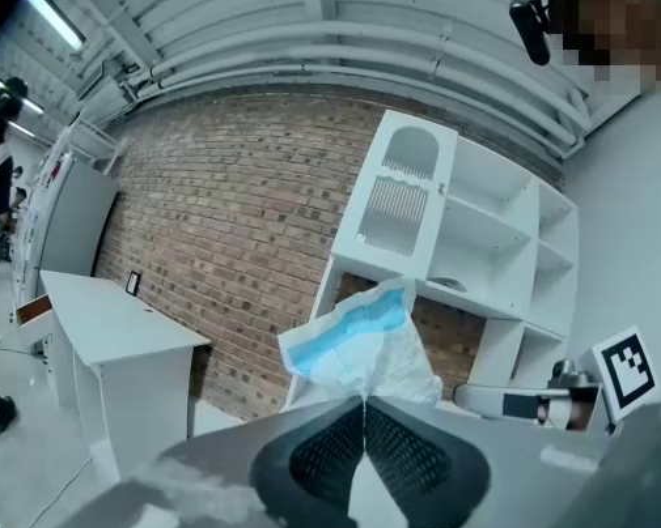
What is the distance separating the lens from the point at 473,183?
0.807 m

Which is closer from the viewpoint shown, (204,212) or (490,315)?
(490,315)

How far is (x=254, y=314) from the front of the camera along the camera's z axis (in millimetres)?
907

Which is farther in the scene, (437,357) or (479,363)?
(437,357)

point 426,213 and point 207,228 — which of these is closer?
point 426,213

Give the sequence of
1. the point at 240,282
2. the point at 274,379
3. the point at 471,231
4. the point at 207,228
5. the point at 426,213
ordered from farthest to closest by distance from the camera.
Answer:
1. the point at 207,228
2. the point at 240,282
3. the point at 274,379
4. the point at 471,231
5. the point at 426,213

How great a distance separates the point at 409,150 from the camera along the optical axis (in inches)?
25.64

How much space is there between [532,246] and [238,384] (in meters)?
1.425

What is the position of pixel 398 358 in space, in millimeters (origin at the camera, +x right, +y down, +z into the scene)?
(40, 56, 104)

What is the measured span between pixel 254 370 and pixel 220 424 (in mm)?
404

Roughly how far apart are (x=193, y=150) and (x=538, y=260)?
6.944 feet

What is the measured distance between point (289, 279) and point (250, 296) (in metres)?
0.215

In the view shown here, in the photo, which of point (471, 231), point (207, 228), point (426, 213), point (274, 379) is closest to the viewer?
point (426, 213)

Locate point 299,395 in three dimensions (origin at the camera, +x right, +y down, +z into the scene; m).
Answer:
(-0.122, 0.458, 0.604)

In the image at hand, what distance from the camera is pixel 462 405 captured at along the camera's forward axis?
13.3 cm

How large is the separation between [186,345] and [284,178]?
36.97 inches

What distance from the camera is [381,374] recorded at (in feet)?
0.325

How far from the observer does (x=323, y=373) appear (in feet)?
0.341

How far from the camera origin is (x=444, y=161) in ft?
1.984

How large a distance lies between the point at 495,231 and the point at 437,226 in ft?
0.996

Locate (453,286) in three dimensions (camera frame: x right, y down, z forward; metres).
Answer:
(0.426, 0.070, 0.606)

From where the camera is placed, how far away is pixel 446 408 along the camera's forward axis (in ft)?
1.975

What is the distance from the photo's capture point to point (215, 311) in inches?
37.01
